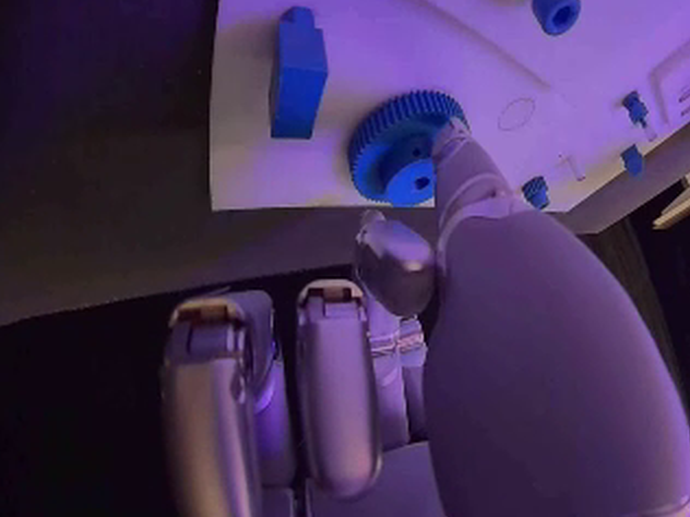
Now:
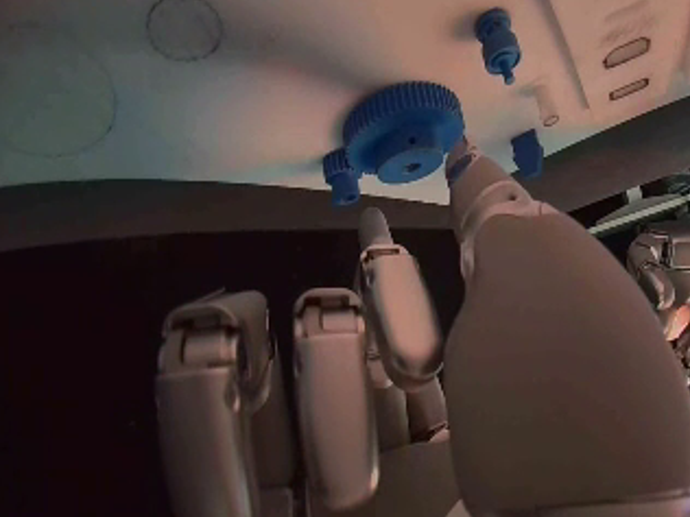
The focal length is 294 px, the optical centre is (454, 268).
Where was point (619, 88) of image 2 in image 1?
[687, 106]
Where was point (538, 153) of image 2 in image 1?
[642, 158]
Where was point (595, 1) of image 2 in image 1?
[678, 75]
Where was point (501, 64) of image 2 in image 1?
[641, 116]
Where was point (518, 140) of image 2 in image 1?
[628, 152]
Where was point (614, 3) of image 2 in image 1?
[686, 72]
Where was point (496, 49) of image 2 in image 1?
[639, 109]
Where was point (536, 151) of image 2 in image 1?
[640, 157]
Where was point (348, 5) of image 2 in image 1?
[582, 98]
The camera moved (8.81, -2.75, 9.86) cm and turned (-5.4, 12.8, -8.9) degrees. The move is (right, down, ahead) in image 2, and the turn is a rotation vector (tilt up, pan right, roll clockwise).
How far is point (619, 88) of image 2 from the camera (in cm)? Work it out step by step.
Same point in image 1: (687, 106)
Lens distortion: too large to triangulate
Depth by eye ≈ 13.7 cm
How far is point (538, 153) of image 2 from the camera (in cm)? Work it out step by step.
Same point in image 1: (642, 158)
Lens distortion: too large to triangulate
Depth by eye ≈ 18.6 cm
